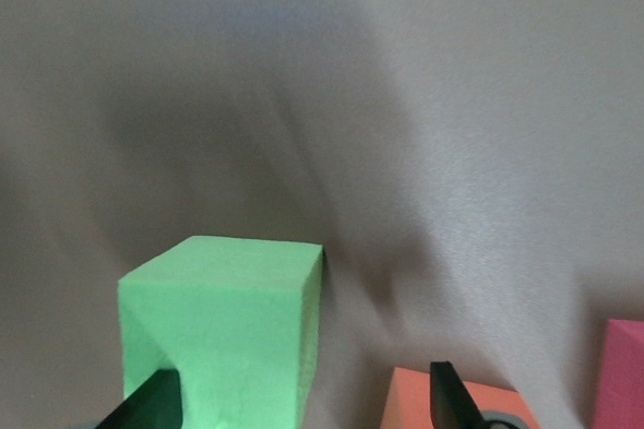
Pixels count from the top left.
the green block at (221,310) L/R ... left
